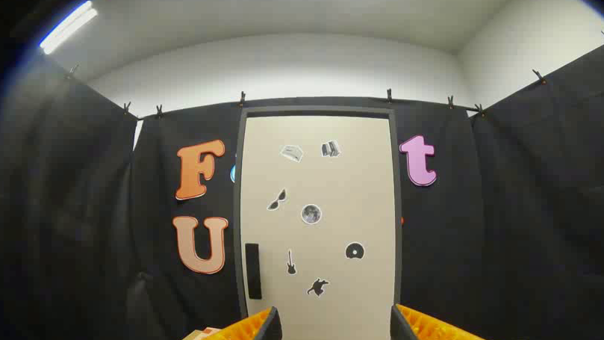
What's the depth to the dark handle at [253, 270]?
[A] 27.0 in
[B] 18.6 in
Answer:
B
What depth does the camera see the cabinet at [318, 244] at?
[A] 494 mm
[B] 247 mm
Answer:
A
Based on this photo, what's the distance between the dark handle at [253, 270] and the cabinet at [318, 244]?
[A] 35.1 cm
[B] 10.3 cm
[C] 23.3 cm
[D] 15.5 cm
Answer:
D
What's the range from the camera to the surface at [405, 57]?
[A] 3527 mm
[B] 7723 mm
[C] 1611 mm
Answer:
C
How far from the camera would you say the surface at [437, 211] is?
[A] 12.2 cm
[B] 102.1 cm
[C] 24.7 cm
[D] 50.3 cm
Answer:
B
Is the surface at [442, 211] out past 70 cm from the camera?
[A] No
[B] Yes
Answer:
B
